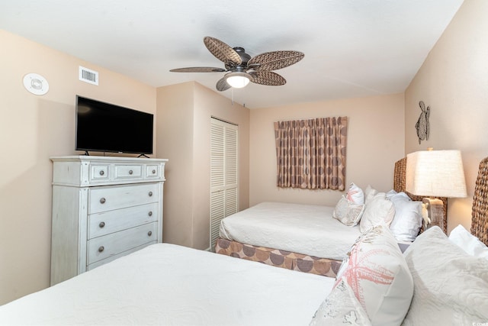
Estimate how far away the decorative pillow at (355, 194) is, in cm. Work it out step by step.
Edge pixels: (353, 183), (353, 203)
Actual size: about 24.3 cm
Apparent size = 203 - 183 = 20 px
Focal length: about 230 px
Depth = focal length * actual size / apparent size = 230 * 24.3 / 20 = 279.4 cm
